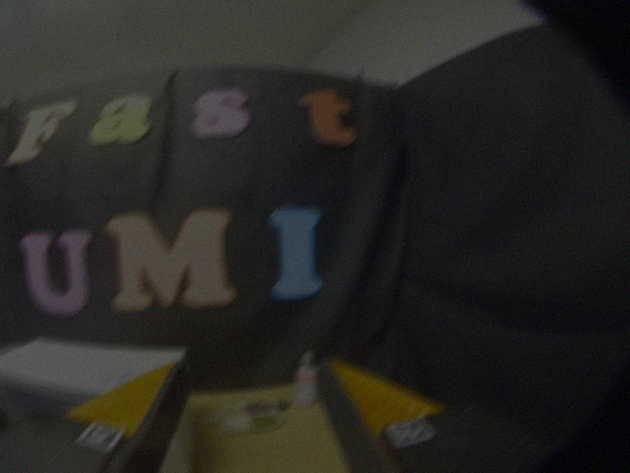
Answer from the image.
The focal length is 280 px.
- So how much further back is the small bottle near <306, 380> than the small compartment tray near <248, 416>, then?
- 0.103 meters.
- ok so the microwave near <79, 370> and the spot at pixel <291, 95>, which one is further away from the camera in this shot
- The spot at pixel <291, 95>.
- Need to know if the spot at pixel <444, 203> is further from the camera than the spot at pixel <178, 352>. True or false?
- True.
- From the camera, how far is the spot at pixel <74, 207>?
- 0.585 meters.
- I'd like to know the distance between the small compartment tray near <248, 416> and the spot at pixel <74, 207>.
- 0.854 meters.
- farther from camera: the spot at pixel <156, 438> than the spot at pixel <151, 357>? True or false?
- False.
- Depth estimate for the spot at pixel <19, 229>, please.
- 0.477 meters.
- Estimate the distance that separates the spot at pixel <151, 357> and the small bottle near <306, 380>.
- 0.405 meters.
